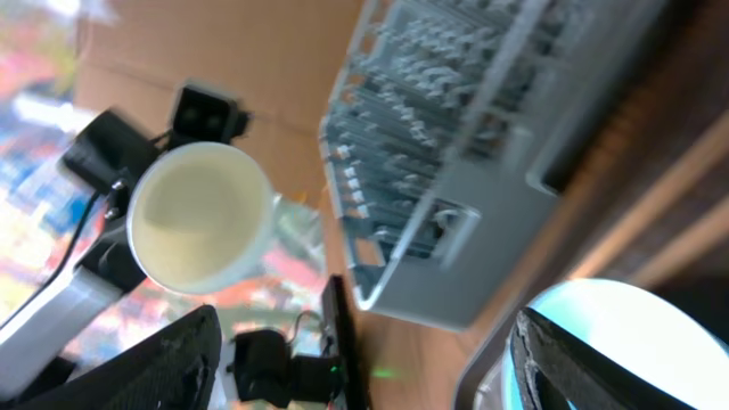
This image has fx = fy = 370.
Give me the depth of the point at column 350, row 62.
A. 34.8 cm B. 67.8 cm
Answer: B
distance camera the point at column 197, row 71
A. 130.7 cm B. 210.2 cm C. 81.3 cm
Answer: C
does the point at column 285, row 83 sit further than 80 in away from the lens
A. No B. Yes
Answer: A
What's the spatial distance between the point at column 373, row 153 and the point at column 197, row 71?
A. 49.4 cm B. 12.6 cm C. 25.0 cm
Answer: A
